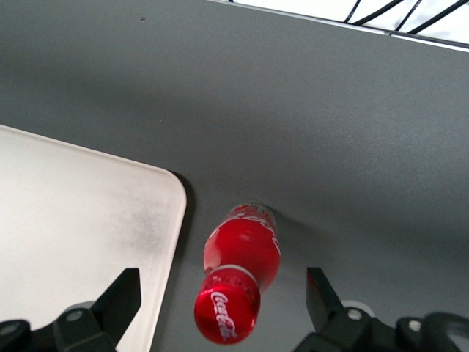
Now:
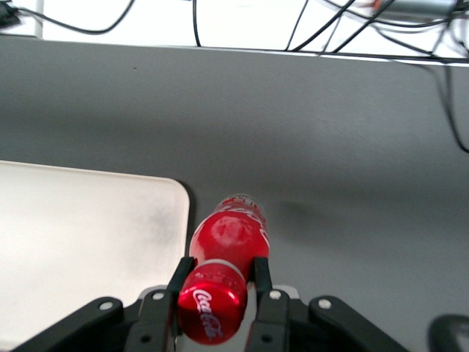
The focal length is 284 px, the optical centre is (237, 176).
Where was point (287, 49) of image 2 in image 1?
[347, 21]
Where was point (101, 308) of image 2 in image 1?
on the gripper
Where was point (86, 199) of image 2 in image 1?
[58, 179]
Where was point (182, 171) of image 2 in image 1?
[183, 163]
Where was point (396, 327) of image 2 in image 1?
out of view
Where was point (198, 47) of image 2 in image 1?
[229, 2]
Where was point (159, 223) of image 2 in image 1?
[144, 224]
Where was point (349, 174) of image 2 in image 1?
[405, 201]
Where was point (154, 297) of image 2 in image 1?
on the gripper
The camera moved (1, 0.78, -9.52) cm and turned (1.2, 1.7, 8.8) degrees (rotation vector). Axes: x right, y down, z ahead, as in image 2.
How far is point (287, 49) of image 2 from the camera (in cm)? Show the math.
In image 1: (347, 21)
Lens distortion: small
With the camera's turn undone = (347, 21) rotated by (-1.2, -1.7, -8.8) degrees = (312, 16)
Parallax in y = 16 − 49 = -33 px
Pixels from centre = 16 − 176 = -160 px
Depth = (focal length × move down − pixels from centre × move ahead) ÷ parallax = (284 × 0.78 − (-160) × (-9.52)) ÷ (-33) = (221.52 − 1523.2) ÷ (-33) = -1301.68 ÷ (-33) = 39.4 cm
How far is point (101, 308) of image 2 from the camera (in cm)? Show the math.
In image 1: it moves with the camera, so can't triangulate
Estimated depth ≈ 10.3 cm
